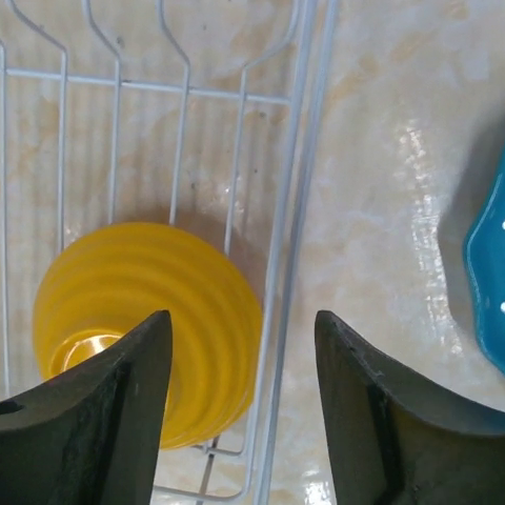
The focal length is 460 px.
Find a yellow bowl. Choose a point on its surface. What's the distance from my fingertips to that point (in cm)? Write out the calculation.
Where the fingertips would meet: at (243, 318), depth ≈ 14.9 cm
Yellow bowl: at (139, 268), depth ≈ 20.4 cm
Forward = object depth − fingertip depth = 20.4 − 14.9 = 5.5 cm
Right of the fingertips ≈ -4.8 cm
Down from the fingertips ≈ -1.5 cm
Total distance = √(forward² + right² + down²) = √(5.5² + (-4.8)² + (-1.5)²) = 7.5 cm
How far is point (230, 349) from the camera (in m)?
0.208
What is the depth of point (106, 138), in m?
0.248
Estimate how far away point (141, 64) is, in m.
0.237
